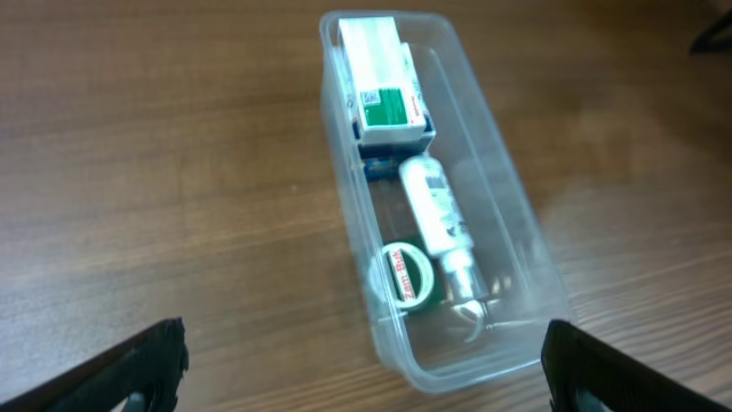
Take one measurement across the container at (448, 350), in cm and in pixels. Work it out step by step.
Actual size ≈ 15.7 cm
Edge pixels: (344, 212), (515, 171)
Apparent size = sqrt((515 - 344)^2 + (212 - 171)^2) = 176 px
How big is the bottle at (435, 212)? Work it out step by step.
Actual size ≈ 14.0 cm
Edge pixels: (412, 156), (472, 300)
Apparent size = sqrt((472 - 412)^2 + (300 - 156)^2) = 156 px
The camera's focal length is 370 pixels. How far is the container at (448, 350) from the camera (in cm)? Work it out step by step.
Depth = focal length * actual size / apparent size = 370 * 15.7 / 176 = 33.0 cm
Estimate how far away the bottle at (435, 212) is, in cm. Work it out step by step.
Depth = focal length * actual size / apparent size = 370 * 14.0 / 156 = 33.2 cm
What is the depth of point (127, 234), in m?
0.31
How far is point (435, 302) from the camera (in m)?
0.33
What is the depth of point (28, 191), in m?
0.31
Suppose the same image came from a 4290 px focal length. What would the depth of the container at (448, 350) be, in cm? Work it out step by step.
Depth = focal length * actual size / apparent size = 4290 * 15.7 / 176 = 382.7 cm
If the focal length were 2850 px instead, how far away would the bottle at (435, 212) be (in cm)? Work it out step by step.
Depth = focal length * actual size / apparent size = 2850 * 14.0 / 156 = 255.8 cm
